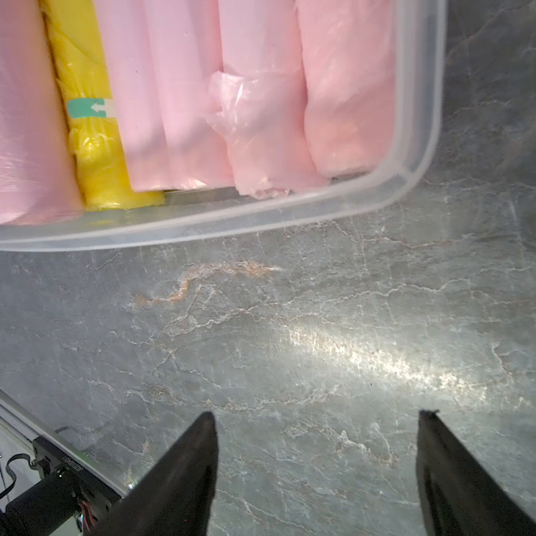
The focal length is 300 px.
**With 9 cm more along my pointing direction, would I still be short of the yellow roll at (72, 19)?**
Yes

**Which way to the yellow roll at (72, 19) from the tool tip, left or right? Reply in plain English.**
The side of the gripper that the yellow roll at (72, 19) is on is the left.

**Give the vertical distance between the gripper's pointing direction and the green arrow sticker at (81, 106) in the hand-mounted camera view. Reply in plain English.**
According to the wrist camera, the green arrow sticker at (81, 106) sits relative to the claw's center line at 9 cm up.

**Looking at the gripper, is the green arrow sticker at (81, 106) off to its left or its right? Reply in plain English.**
With the gripper as reference, the green arrow sticker at (81, 106) sits to the left.

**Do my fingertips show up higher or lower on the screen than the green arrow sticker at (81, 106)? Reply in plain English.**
In the photo, the fingertips appear lower than the green arrow sticker at (81, 106).

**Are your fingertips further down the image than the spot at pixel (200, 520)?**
No.

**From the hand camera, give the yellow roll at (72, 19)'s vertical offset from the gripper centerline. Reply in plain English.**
On the wrist cam picture, the yellow roll at (72, 19) is away from where the fingers aim, vertically, by 13 cm up.

